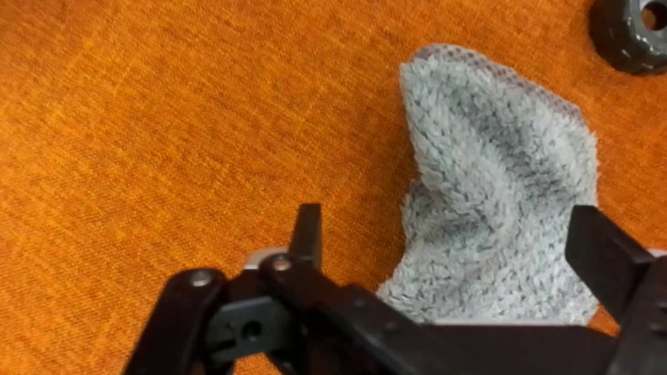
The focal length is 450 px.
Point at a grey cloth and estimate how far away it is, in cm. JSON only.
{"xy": [502, 189], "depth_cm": 19.7}
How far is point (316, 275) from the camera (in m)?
0.111
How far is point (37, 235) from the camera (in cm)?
23.9
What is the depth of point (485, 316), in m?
0.201
